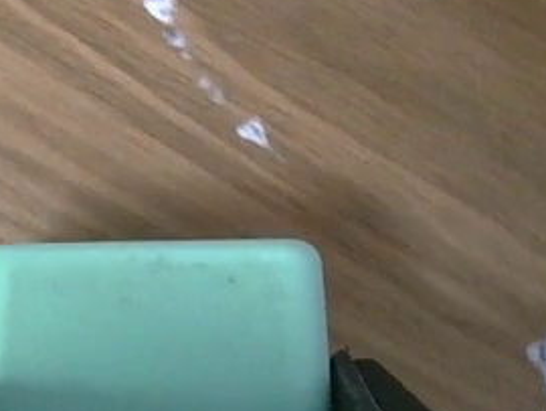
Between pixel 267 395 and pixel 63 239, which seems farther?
pixel 63 239

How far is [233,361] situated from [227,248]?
0.012 metres

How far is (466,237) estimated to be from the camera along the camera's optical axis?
0.116m

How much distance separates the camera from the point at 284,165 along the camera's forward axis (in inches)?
4.52

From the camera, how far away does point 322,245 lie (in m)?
0.114

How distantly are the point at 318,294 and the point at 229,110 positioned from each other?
36 mm

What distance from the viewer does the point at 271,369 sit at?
0.285 ft

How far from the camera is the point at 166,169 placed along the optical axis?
0.372 ft

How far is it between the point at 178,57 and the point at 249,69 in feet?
0.035

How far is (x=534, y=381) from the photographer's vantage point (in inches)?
4.52

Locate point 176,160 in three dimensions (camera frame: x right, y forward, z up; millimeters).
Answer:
(-14, 114, 6)

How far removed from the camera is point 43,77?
0.371ft

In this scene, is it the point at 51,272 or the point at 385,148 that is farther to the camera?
the point at 385,148

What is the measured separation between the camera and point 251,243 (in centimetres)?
9.0

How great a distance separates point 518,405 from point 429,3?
57 millimetres

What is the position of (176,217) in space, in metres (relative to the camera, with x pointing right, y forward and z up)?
(-0.014, 0.113, -0.002)

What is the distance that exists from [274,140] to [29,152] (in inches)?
1.40

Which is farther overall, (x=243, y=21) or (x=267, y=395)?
(x=243, y=21)

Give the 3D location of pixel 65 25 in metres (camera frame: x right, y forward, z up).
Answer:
(-0.031, 0.114, 0.027)

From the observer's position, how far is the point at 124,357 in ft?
0.279
